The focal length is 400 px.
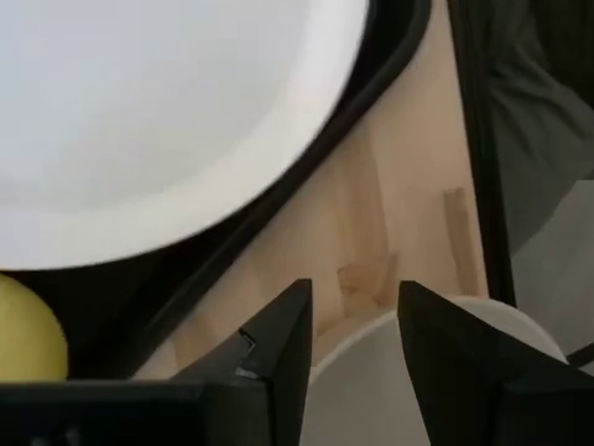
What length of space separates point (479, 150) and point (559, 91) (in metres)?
0.29

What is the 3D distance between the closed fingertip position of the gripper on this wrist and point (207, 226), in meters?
0.10

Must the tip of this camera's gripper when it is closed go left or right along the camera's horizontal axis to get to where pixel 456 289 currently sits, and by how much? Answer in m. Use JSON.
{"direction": "right", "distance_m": 0.085}

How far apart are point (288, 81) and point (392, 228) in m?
0.10

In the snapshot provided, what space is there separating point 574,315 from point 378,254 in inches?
56.47

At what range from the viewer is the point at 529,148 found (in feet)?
1.47

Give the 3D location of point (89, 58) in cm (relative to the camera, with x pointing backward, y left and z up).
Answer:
(-18.5, 9.3, 7.4)

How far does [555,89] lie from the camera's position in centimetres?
44.6

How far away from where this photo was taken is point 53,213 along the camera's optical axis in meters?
0.17

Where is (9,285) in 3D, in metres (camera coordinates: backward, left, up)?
(-0.158, 0.110, -0.024)

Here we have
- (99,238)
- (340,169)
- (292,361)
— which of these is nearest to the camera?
(292,361)

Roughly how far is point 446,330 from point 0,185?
0.18m

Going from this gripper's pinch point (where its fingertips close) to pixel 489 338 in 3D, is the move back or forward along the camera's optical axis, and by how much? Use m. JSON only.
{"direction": "back", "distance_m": 0.039}

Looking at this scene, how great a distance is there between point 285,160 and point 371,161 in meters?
0.06

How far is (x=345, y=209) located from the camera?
0.734 ft

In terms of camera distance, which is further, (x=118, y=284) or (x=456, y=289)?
(x=456, y=289)

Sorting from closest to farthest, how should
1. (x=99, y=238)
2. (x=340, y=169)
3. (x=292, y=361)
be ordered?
1. (x=292, y=361)
2. (x=99, y=238)
3. (x=340, y=169)

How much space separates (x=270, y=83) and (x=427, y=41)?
0.11 meters

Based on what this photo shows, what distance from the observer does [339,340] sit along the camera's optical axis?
17.9 centimetres

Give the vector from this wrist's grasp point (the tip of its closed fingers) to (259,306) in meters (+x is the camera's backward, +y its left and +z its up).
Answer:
(-0.103, 0.036, -0.024)

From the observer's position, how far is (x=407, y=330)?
0.10 m

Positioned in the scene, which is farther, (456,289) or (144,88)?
(456,289)

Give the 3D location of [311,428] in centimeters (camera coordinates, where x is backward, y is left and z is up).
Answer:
(-21.3, -0.8, -11.0)

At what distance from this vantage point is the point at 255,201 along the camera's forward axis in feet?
0.65

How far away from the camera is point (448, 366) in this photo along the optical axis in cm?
7.3

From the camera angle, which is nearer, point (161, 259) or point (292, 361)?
point (292, 361)

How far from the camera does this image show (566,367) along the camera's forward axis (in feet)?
0.19
